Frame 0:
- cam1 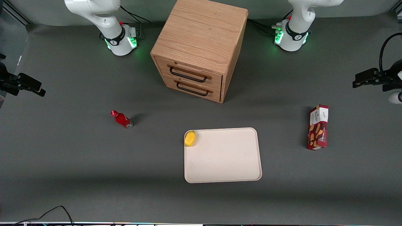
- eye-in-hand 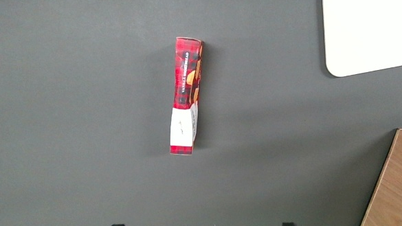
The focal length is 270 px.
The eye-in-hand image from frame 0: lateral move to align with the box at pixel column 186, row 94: 4.8 cm left
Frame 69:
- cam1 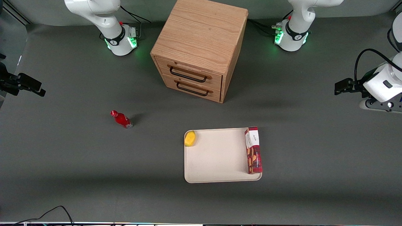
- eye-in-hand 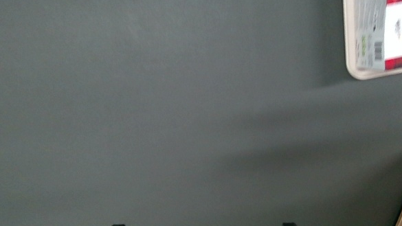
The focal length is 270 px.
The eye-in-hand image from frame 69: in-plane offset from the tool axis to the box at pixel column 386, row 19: 26.2 cm right; 19.1 cm up
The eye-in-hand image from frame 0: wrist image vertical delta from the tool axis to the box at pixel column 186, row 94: 7.9 cm up
